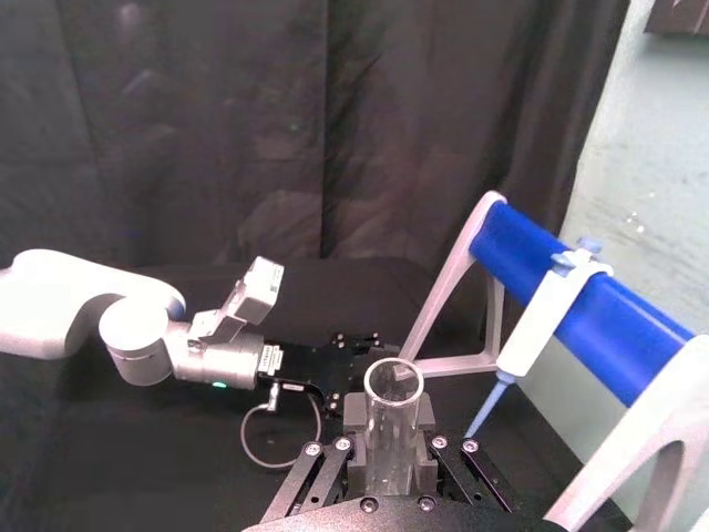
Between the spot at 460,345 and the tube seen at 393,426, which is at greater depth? the spot at 460,345
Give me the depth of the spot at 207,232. about 0.809 meters
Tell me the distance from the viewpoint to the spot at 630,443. about 0.303 meters
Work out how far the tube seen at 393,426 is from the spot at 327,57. about 0.696 meters
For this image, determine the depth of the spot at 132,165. about 0.718 meters
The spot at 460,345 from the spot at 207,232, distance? about 0.494 meters
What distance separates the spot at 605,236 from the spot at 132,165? about 0.849 meters
